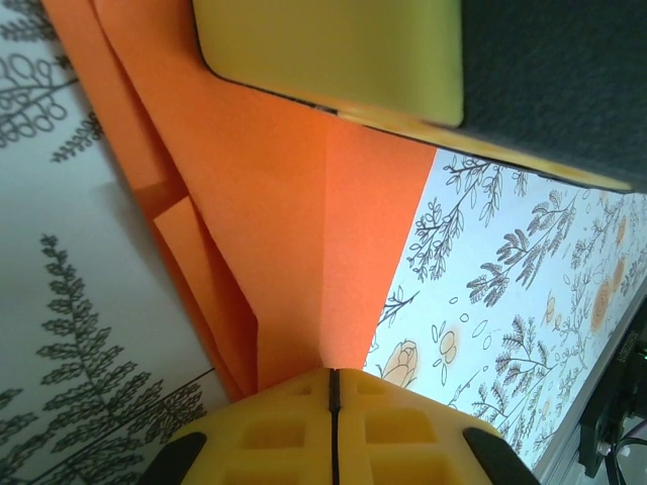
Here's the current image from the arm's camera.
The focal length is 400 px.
### Of the spot at (380,144) and the spot at (623,267), which has the smaller depth? Tell me briefly.
The spot at (380,144), by the look of it.

### Checking: how far is the spot at (79,417) from the spot at (405,255)? No need to be exact. Tell me briefly.
Close to 3 inches.

### What's the camera depth reading for the spot at (405,255)? No need to be exact. Tell me briefly.
Around 4 inches.

### Can you tell me whether the spot at (325,169) or the spot at (142,262) is closer to the camera? Tell me briefly.
The spot at (142,262) is nearer.

### Estimate the camera's range to the spot at (397,441). No need to be exact. Tell me briefly.
3 inches or so.

### Say how far the spot at (623,267) is from the spot at (380,144). No need to be exact. Tell me briefly.
I get 12 inches.

